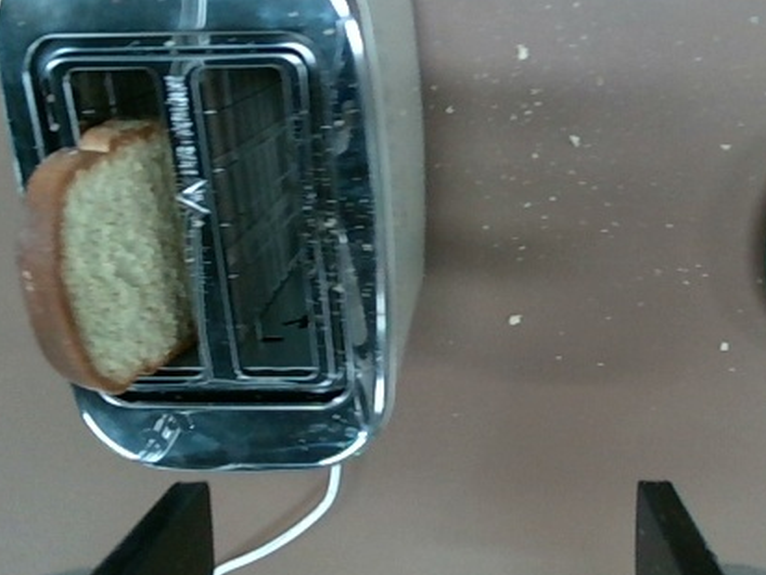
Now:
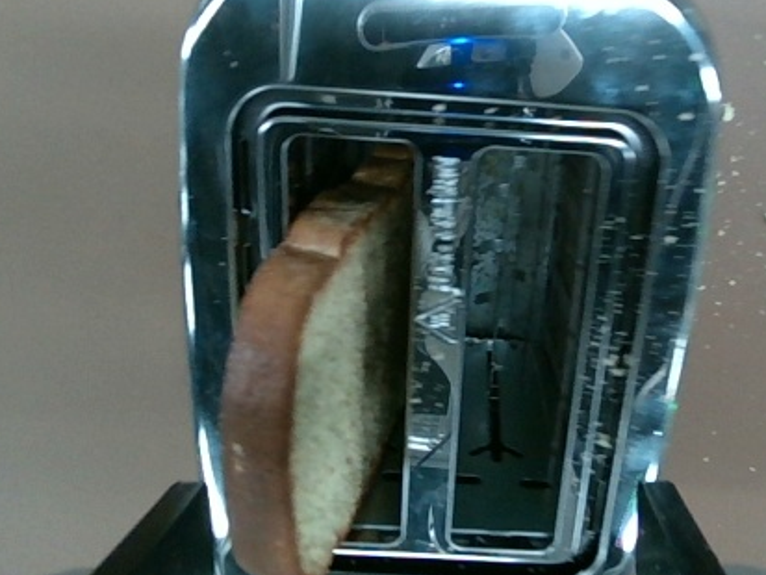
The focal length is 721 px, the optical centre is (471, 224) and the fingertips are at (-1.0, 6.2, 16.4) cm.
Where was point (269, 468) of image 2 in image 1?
[49, 286]
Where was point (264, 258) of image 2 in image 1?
[52, 154]
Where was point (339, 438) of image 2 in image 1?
[131, 286]
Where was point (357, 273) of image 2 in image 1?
[135, 168]
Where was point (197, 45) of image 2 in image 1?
out of view
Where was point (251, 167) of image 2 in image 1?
[48, 96]
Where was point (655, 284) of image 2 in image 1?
[337, 158]
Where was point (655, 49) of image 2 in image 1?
out of view
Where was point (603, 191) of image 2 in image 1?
[287, 93]
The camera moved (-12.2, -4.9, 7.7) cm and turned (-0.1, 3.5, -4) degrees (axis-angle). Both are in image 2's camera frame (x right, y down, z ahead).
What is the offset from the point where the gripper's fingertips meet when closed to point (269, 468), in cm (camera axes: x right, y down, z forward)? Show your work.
In image 1: (49, 286)
Lens distortion: small
Without the rotation = (49, 286) rotated by (0.1, -3.5, 4) degrees = (-16, 255)
Parallax in x = -16 - 269 = -285 px
Pixels from centre = -16 - 471 = -487 px
Depth = (focal length * move right - pixels from centre * move ahead) / parallax = (721 * (-12.2) - (-487) * 7.7) / (-285) = (-8796.2 - (-3749.9)) / (-285) = -5046.3 / (-285) = 17.7 cm
Right of the camera = (x - centre x) * depth / focal length = (269 - 471) * 17.7 / 721 = -5.0 cm
Down from the camera = (y - centre y) * depth / focal length = (468 - 224) * 17.7 / 721 = 6.0 cm
Offset = (right, down, depth) - fingertips = (-5.0, 6.0, 17.7) - (-1.0, 6.2, 16.4) = (-4.0, -0.2, 1.3) cm
Between the fingers? maybe
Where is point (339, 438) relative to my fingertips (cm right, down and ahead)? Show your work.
In image 1: (131, 286)
Lens distortion: small
Without the rotation = (131, 286) rotated by (0.1, -3.5, 4) degrees = (72, 260)
Parallax in x = 72 - 339 = -267 px
Pixels from centre = 72 - 471 = -399 px
Depth = (focal length * move right - pixels from centre * move ahead) / parallax = (721 * (-12.2) - (-399) * 7.7) / (-267) = (-8796.2 - (-3072.3)) / (-267) = -5723.9 / (-267) = 21.4 cm
Right of the camera = (x - centre x) * depth / focal length = (339 - 471) * 21.4 / 721 = -3.9 cm
Down from the camera = (y - centre y) * depth / focal length = (438 - 224) * 21.4 / 721 = 6.4 cm
Offset = (right, down, depth) - fingertips = (-3.9, 6.4, 21.4) - (-1.0, 6.2, 16.4) = (-2.9, 0.2, 5.0) cm
Between the fingers? no
